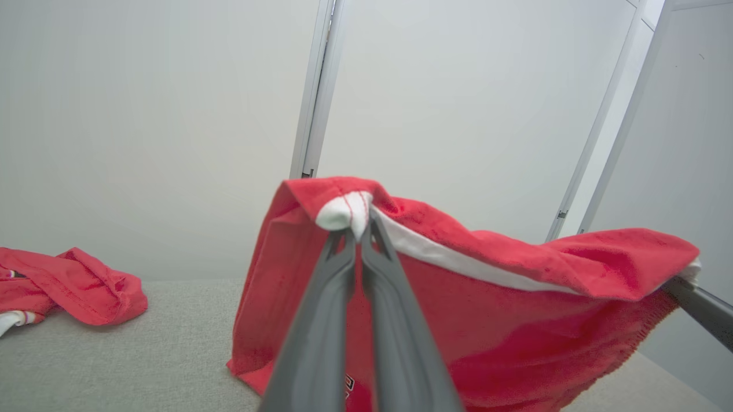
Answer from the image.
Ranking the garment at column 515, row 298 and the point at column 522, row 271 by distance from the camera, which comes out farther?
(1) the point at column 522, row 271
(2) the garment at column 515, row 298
(2) the garment at column 515, row 298
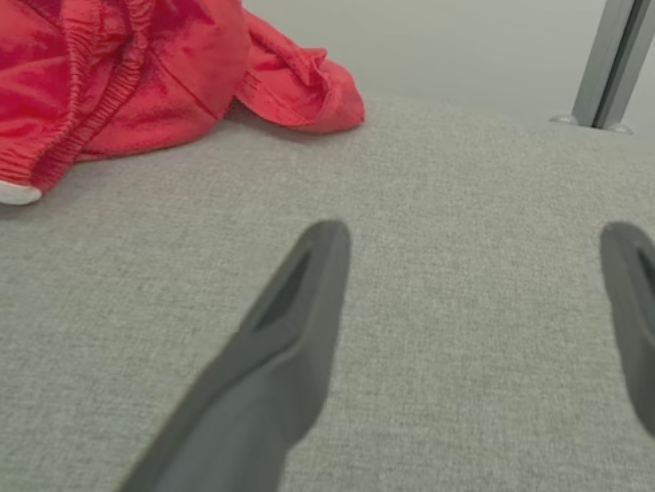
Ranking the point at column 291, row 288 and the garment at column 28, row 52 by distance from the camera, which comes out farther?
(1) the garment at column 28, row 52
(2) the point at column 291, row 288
(1) the garment at column 28, row 52
